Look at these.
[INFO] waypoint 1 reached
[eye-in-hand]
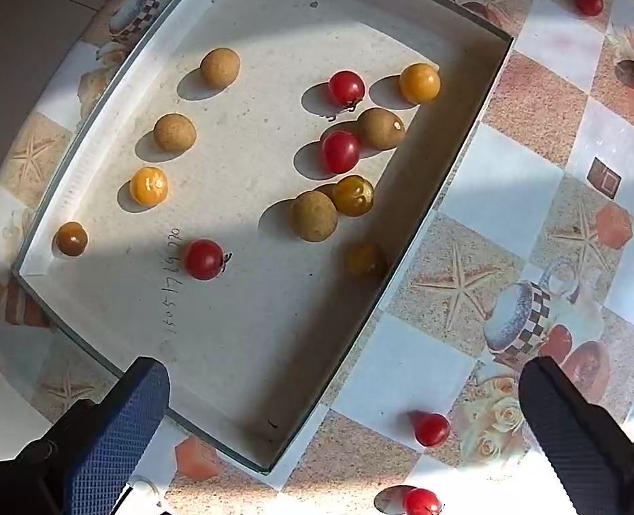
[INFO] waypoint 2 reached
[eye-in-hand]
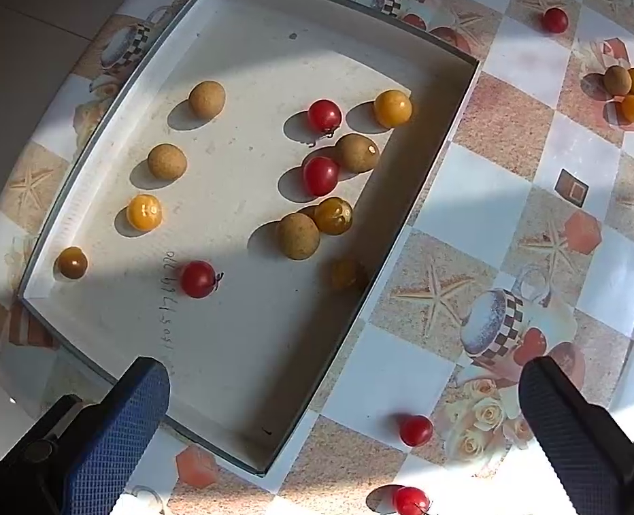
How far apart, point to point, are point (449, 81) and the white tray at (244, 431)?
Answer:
27.6 centimetres
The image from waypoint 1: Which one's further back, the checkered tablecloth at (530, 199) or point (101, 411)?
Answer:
the checkered tablecloth at (530, 199)
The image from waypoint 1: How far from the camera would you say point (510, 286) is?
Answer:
23.2 centimetres
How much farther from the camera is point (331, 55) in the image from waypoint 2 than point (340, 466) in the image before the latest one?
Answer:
4.3 centimetres
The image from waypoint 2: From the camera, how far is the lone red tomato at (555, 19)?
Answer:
25.5 centimetres
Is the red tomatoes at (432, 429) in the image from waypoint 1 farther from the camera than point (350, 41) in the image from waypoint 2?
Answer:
no
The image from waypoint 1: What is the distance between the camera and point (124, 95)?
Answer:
24.8 centimetres
